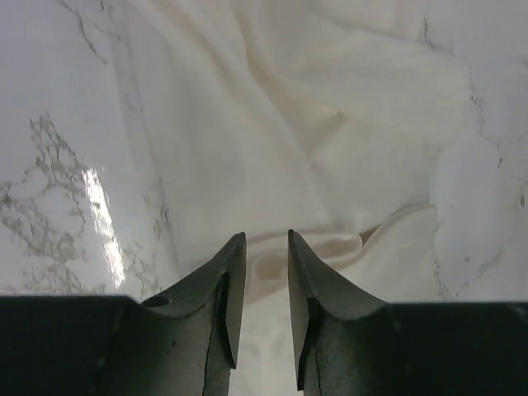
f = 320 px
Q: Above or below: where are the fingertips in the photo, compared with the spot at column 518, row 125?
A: In the photo, the fingertips are below the spot at column 518, row 125.
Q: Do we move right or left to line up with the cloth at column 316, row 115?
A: Should be right.
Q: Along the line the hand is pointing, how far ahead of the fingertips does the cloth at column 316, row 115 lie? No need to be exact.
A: Roughly 11 cm.
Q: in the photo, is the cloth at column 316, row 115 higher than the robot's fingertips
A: Yes.
